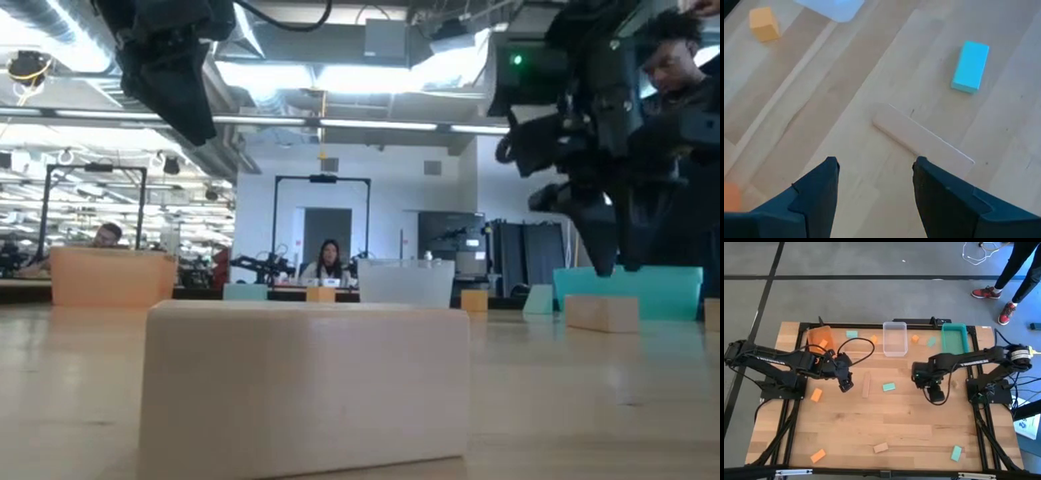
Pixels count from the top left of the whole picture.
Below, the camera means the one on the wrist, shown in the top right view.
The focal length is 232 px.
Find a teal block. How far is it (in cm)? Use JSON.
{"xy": [970, 66], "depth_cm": 27.9}
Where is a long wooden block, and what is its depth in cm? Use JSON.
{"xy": [922, 139], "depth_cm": 27.4}
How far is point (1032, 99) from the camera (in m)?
0.278
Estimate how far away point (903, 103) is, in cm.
29.3
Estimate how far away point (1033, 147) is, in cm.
26.5
